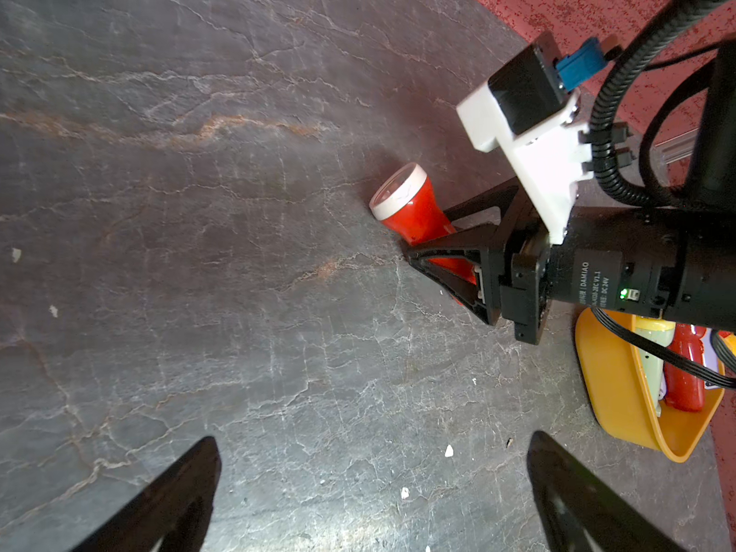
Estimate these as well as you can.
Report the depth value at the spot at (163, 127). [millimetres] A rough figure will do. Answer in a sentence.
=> From the viewpoint of this photo, the spot at (163, 127) is 187 mm away.
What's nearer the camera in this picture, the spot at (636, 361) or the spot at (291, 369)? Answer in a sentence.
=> Looking at the spot at (636, 361) and the spot at (291, 369), the camera sits closer to the spot at (291, 369).
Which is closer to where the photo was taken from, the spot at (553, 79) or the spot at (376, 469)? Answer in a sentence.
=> In the depth comparison of the spot at (553, 79) and the spot at (376, 469), the closer one is the spot at (553, 79).
